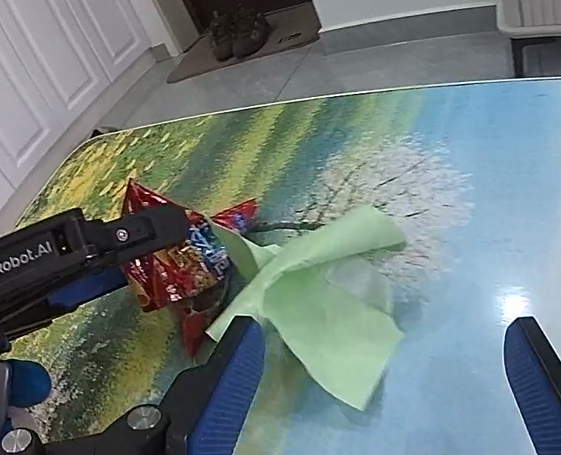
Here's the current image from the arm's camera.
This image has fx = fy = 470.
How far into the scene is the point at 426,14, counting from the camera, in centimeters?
128.5 centimeters.

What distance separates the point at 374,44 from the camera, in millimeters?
About 1437 millimeters.

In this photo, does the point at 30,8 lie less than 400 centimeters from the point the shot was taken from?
Yes.

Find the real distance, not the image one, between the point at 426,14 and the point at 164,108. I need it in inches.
It's about 42.0 inches.

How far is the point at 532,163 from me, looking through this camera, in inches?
Close to 8.3 inches.

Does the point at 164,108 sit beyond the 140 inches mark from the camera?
No.

